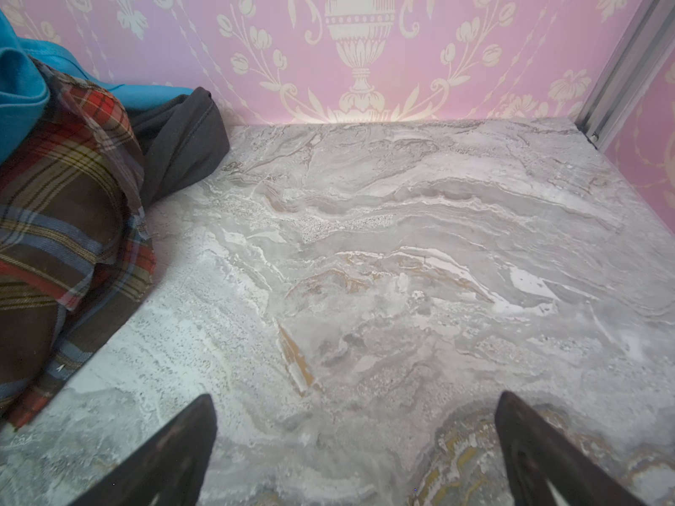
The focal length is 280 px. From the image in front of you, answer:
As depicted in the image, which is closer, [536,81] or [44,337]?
[44,337]

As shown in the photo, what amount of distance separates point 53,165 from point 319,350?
22.0 centimetres

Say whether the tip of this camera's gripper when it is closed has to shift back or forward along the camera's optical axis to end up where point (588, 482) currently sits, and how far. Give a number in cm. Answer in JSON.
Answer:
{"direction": "back", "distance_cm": 4.3}

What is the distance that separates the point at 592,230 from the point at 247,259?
0.311 metres

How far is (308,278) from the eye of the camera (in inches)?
9.43

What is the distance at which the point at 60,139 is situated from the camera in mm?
216

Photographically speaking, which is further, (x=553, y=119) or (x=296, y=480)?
(x=553, y=119)

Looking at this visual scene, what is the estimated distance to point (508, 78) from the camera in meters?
0.358

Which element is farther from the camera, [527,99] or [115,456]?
[527,99]

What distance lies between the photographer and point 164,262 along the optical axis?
26.4 centimetres

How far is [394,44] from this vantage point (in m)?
0.342

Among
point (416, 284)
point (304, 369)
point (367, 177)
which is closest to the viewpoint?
point (304, 369)

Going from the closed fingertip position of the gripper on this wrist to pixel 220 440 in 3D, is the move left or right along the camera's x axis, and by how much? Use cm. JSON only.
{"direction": "left", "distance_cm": 7.3}

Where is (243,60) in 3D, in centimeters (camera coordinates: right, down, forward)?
(-12.0, -23.4, 37.1)

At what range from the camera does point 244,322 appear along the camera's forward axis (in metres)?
0.221

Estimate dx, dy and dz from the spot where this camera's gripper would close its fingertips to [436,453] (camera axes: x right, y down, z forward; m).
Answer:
(0.052, 0.058, 0.065)

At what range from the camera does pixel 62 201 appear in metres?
0.200

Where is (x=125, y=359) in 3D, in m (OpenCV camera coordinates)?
(-0.150, 0.070, 0.212)

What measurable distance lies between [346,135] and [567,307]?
0.957 ft

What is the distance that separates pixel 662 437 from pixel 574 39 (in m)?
0.390

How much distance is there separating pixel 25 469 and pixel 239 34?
411mm

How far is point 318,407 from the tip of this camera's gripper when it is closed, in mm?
96

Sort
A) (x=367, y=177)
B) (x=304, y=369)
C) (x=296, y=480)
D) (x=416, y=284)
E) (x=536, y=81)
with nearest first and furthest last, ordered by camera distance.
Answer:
(x=296, y=480) < (x=304, y=369) < (x=416, y=284) < (x=367, y=177) < (x=536, y=81)

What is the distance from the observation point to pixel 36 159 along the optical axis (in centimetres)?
20.4

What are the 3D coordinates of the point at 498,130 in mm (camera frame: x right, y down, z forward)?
(206, -147, 349)

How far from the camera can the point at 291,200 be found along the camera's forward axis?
0.300m

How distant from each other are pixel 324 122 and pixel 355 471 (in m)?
0.396
